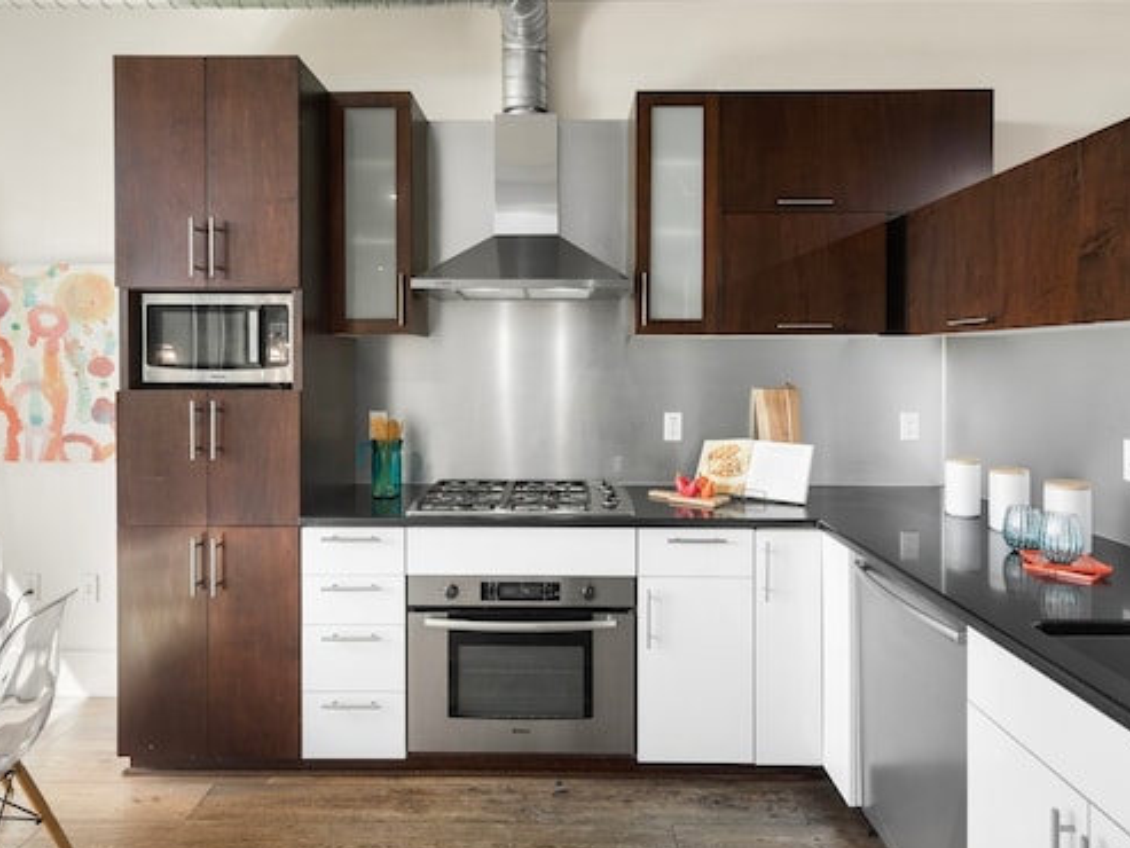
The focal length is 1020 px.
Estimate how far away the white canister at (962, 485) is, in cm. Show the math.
Edges: (962, 459), (962, 518)
True size ≈ 18.3 cm
Apparent size = 518 - 459 = 59 px
Distance = focal length * true size / apparent size = 1020 * 18.3 / 59 = 316.4 cm
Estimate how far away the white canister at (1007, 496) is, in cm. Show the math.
Edges: (1002, 467), (1002, 532)
True size ≈ 18.2 cm
Apparent size = 532 - 467 = 65 px
Distance = focal length * true size / apparent size = 1020 * 18.2 / 65 = 285.6 cm
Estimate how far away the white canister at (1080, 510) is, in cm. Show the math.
Edges: (1081, 479), (1082, 553)
True size ≈ 18.4 cm
Apparent size = sqrt((1082 - 1081)^2 + (553 - 479)^2) = 74 px
Distance = focal length * true size / apparent size = 1020 * 18.4 / 74 = 253.6 cm
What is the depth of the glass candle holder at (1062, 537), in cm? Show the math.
Edges: (1062, 512), (1062, 564)
True size ≈ 11.9 cm
Apparent size = 564 - 512 = 52 px
Distance = focal length * true size / apparent size = 1020 * 11.9 / 52 = 233.4 cm
